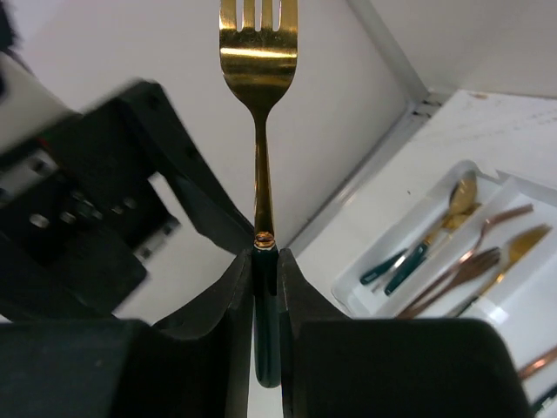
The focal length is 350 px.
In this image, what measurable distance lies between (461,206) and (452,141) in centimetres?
16.8

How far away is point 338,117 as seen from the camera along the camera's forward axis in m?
0.729

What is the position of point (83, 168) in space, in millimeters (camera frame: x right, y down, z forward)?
(-100, -22, 172)

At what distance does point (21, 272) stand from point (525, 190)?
477 millimetres

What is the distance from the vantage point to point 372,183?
634 millimetres

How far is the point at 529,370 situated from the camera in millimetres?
307

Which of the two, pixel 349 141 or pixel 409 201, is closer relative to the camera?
pixel 409 201

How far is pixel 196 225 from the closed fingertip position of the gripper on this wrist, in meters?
0.087

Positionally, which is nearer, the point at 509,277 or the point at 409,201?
the point at 509,277

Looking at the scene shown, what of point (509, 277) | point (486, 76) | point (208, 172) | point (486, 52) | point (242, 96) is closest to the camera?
point (242, 96)

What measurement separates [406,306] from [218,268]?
1.477 ft

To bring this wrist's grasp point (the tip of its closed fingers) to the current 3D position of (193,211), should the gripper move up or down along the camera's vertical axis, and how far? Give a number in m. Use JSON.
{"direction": "up", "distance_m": 0.019}

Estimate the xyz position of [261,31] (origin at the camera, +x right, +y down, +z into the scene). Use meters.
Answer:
(-0.006, -0.062, 0.118)

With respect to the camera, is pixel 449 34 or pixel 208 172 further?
pixel 449 34

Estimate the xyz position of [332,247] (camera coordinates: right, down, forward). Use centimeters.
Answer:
(9.1, 6.4, 60.5)

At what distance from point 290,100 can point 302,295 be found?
2.082ft

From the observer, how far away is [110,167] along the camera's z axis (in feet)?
0.602

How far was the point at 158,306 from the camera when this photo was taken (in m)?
0.754

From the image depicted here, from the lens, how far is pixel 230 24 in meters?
0.117

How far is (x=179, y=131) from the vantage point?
0.620ft

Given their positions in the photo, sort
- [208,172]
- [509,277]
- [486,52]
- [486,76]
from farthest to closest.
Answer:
[486,76] → [486,52] → [509,277] → [208,172]

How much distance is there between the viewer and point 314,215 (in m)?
0.798

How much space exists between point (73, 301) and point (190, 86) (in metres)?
0.517

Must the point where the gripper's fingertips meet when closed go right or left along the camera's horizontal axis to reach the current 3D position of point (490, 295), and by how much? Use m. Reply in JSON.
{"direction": "right", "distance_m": 0.227}

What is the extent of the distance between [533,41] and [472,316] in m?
0.345

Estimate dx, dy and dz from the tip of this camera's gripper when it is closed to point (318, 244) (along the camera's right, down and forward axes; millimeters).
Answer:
(75, 41, 489)

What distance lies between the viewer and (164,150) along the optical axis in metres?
0.181
